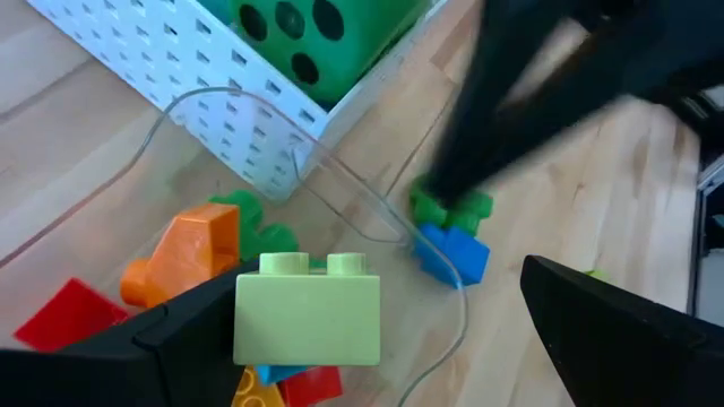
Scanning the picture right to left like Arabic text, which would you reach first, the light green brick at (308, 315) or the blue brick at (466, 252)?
The blue brick

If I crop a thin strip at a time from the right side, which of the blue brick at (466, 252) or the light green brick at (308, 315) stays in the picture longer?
The light green brick

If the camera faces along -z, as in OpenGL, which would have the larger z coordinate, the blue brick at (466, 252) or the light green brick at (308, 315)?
The light green brick

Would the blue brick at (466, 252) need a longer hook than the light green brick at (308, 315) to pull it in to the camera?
Yes

